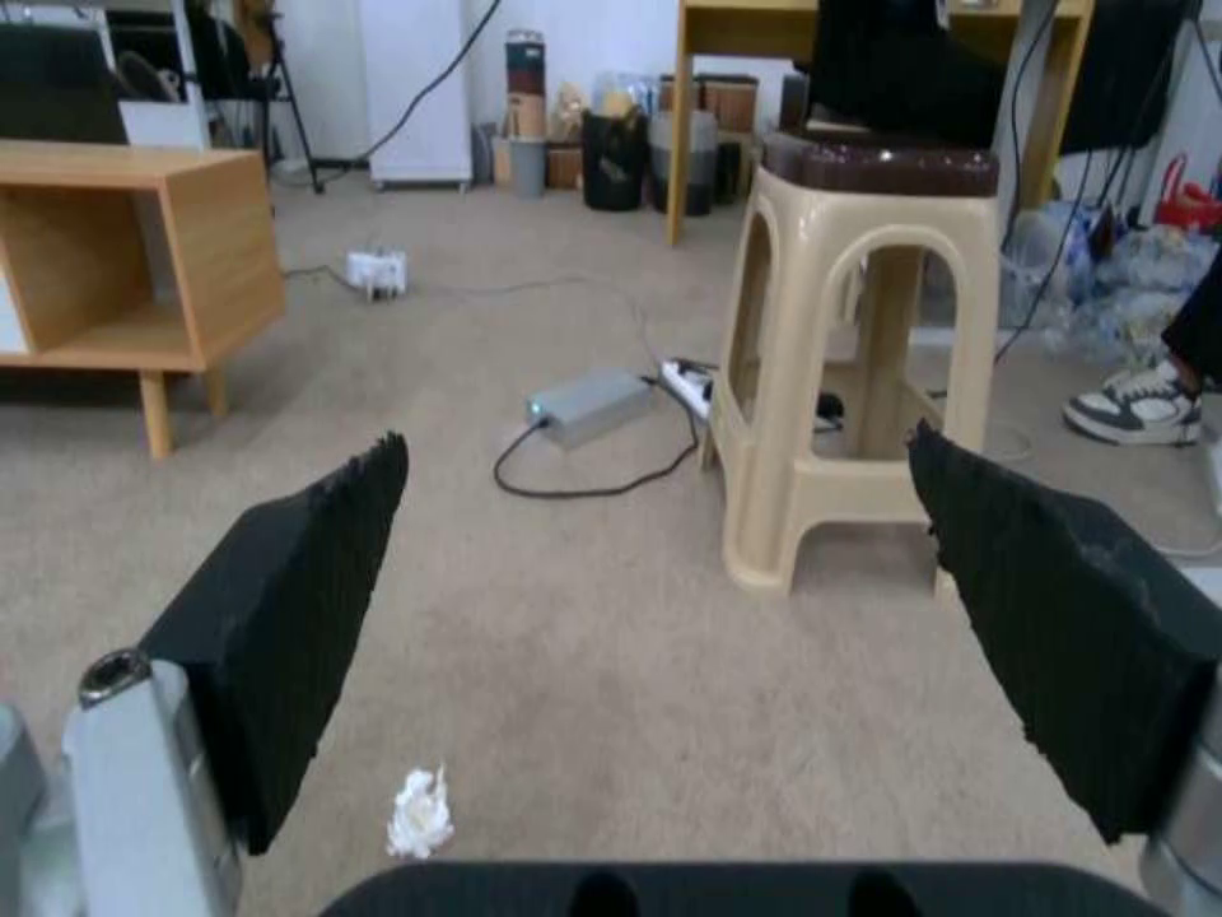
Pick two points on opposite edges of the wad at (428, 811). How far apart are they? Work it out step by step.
Physical span ≈ 5.4 cm
Opposite edges: (392, 811), (451, 811)
Apparent span = 451 − 392 = 59 px
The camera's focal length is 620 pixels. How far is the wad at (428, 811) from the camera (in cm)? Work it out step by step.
Distance = focal length × physical span ÷ apparent span = 620 × 5.4 ÷ 59 = 56.7 cm
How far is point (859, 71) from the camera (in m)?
1.75
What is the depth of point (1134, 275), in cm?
188.7
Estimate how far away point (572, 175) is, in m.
3.60
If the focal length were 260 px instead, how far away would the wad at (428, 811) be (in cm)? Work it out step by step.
Distance = focal length × physical span ÷ apparent span = 260 × 5.4 ÷ 59 = 23.8 cm
